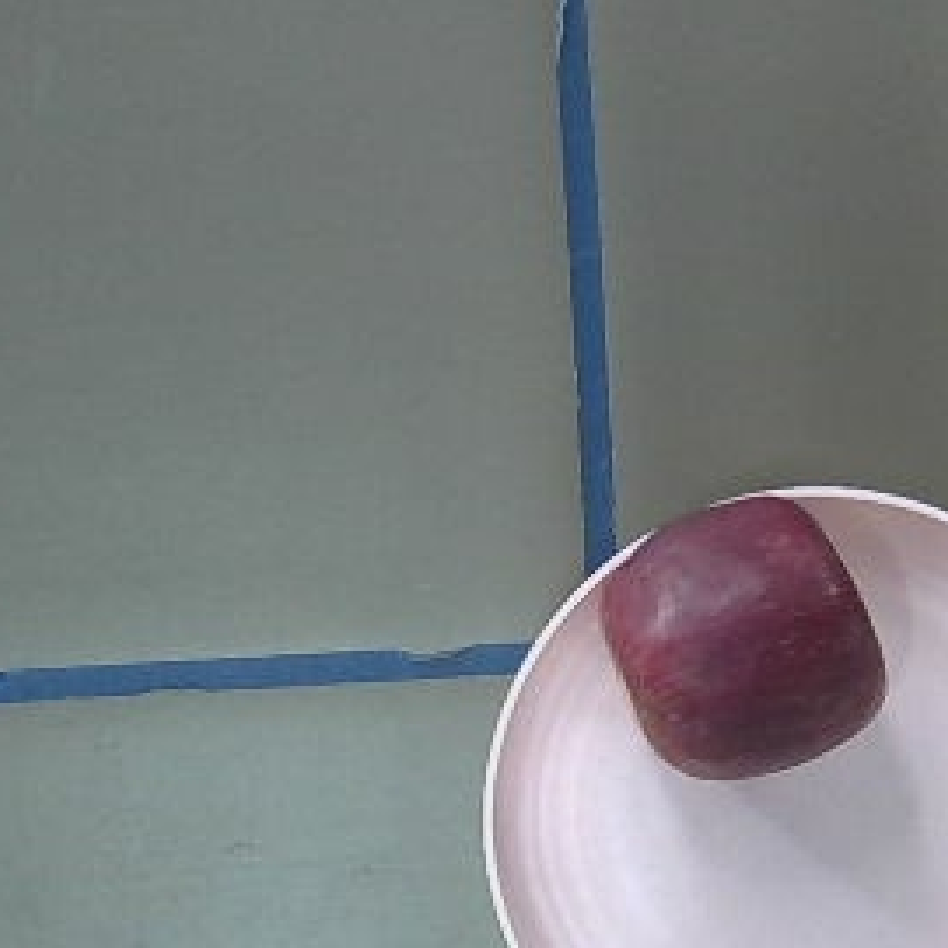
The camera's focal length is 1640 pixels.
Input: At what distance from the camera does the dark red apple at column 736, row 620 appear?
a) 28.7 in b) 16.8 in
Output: b)
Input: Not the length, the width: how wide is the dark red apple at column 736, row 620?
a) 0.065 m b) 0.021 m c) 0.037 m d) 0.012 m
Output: a)
